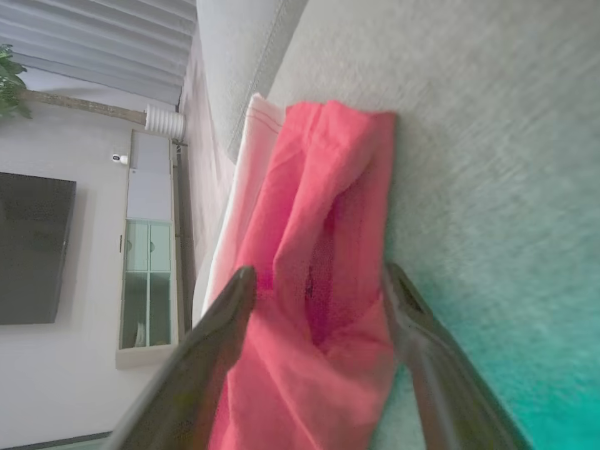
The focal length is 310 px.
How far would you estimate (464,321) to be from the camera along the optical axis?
0.090 meters

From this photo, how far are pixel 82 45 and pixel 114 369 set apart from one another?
316.9cm

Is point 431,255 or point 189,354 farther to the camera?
point 431,255

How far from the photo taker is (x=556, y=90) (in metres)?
0.074

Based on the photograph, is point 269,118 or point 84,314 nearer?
point 269,118

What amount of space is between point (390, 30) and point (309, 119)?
0.051m

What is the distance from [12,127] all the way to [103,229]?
4.195 feet

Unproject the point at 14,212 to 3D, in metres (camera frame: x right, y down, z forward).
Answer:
(-2.110, -0.095, 2.316)

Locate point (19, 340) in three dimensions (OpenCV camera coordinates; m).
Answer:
(-1.770, 0.725, 1.904)

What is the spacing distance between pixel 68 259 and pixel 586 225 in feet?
9.524

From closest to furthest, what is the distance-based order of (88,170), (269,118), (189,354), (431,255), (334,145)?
(189,354) < (431,255) < (334,145) < (269,118) < (88,170)

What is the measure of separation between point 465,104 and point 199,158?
2.606 meters

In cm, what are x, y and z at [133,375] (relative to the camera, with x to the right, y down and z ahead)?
(-113.7, 103.0, 205.4)

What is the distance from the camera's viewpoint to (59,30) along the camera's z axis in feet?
10.158

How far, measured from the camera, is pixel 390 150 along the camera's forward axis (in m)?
0.122

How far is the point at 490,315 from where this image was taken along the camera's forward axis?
0.083 metres

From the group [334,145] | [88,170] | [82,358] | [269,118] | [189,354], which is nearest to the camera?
[189,354]

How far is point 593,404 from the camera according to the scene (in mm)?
61

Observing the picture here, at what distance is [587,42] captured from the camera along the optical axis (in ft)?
0.227

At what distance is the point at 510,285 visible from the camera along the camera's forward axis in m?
0.079

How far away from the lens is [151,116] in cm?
317.5

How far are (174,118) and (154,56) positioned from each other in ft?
2.611

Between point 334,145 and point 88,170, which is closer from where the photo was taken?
point 334,145
